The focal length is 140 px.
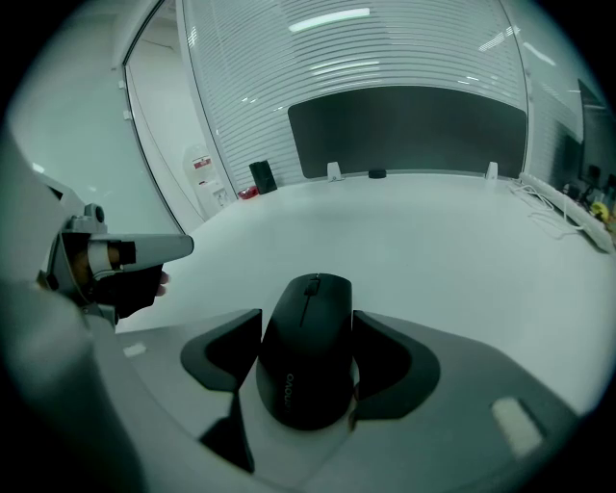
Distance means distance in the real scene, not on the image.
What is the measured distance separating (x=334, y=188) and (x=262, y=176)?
26.8 cm

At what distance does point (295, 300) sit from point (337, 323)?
1.32 inches

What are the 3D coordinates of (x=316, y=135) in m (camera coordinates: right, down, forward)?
(0.024, -0.312, 0.371)

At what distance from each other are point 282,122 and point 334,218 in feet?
1.333

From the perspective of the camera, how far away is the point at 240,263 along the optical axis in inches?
8.35

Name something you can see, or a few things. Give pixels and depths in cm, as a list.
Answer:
- black computer mouse (305, 347): 8.0 cm
- dark divider panel (405, 131): 28.9 cm

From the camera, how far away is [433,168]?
1.040 feet

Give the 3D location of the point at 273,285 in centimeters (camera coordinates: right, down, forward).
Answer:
(-4.0, 5.1, 16.3)

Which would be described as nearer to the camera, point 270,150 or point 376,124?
point 376,124

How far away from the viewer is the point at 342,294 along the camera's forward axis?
10.7 cm

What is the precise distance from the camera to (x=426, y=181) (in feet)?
0.968

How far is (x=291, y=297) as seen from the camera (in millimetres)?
105

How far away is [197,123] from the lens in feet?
3.922

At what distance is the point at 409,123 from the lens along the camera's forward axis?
0.893 feet

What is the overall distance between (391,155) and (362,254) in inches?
14.07

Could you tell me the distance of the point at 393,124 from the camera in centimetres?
29.0

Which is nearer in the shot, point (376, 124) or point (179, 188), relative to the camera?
point (376, 124)

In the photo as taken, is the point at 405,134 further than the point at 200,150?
No
